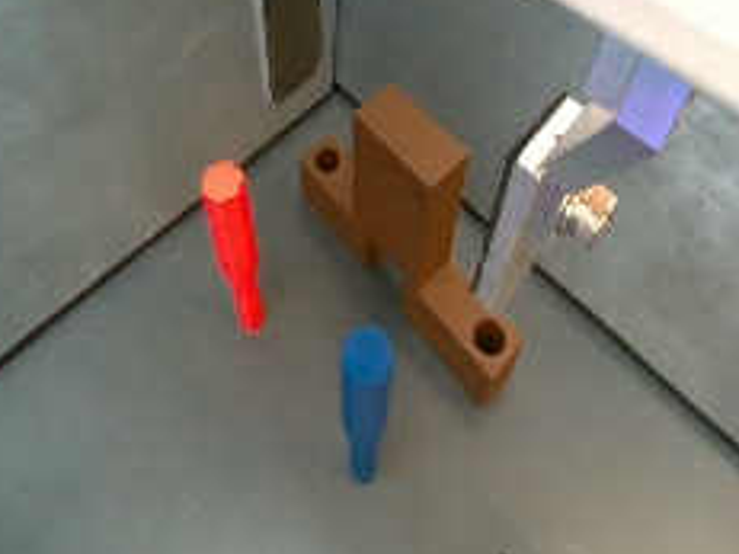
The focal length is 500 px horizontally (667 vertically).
* **width across the red peg located at (235,244):** 2 centimetres
* **the red peg located at (235,244) overall length:** 10 centimetres
* **distance the red peg located at (235,244) to the blue peg located at (366,398):** 11 centimetres
